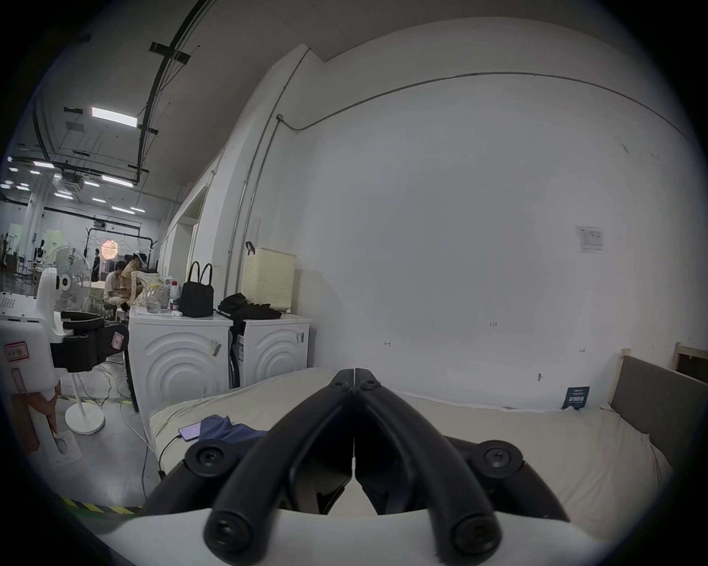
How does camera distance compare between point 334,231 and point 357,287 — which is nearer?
point 357,287

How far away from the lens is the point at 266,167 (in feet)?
6.57

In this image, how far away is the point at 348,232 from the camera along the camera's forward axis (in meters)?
1.62

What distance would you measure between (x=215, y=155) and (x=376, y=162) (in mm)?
5284

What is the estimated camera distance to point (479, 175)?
1093 mm

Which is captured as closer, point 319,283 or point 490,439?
point 490,439

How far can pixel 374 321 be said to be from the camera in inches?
55.28

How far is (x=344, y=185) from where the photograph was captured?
1.71m

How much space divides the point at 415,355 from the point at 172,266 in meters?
4.91

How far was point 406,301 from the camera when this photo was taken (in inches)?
51.10

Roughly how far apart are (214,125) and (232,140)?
2456mm

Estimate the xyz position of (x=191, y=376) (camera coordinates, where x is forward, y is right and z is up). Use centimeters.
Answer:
(77.7, -81.8, -46.8)

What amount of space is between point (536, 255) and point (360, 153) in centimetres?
161.4

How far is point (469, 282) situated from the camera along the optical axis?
109.6 cm

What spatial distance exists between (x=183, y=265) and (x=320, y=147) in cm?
390.2

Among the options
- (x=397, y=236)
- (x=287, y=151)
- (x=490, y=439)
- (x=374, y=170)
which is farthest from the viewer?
(x=287, y=151)

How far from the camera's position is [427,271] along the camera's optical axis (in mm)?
1246

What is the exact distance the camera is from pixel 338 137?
1.86 metres

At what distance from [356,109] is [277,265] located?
1.91 m

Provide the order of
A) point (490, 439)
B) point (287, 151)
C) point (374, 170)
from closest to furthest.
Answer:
point (490, 439), point (374, 170), point (287, 151)

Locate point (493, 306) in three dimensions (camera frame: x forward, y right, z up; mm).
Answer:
(1002, 781, -132)

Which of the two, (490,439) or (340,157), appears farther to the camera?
(340,157)

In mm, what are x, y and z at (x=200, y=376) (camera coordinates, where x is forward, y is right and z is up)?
(817, -795, -479)
